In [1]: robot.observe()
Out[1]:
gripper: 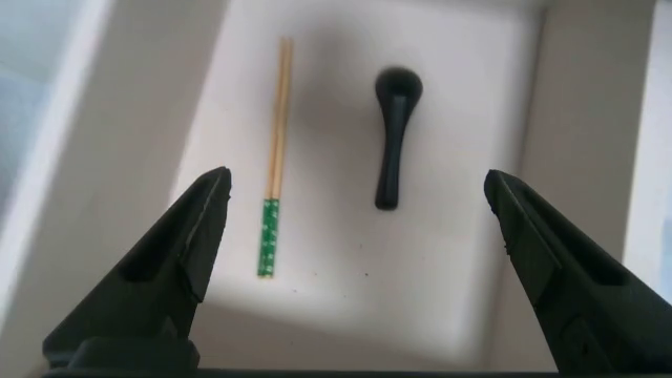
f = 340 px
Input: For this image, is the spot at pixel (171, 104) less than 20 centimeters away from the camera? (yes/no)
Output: No
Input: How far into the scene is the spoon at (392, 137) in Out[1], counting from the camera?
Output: About 33.6 centimeters
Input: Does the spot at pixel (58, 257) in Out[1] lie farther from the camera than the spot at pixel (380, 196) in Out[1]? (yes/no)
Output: No
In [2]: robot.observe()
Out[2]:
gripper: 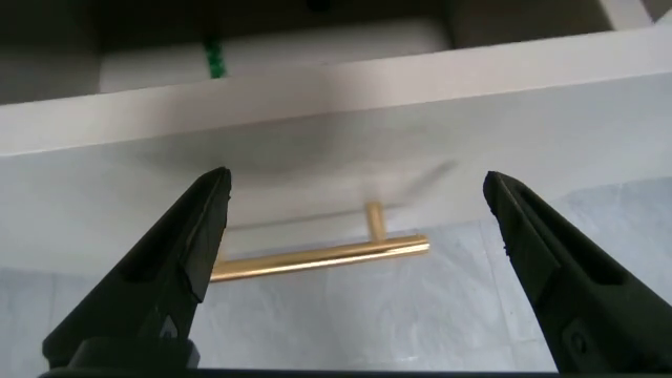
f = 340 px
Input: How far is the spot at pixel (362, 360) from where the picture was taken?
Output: About 57.6 centimeters
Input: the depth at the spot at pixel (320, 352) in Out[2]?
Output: About 58.3 centimeters
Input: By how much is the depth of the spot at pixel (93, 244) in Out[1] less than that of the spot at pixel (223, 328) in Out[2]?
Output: 34.9 centimeters
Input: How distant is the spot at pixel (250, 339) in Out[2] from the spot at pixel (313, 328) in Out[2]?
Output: About 11.0 centimeters
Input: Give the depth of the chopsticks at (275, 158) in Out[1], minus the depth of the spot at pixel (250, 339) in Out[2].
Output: -24.5 centimeters
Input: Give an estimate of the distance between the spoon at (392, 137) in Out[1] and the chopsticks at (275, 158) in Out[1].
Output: About 11.7 centimeters
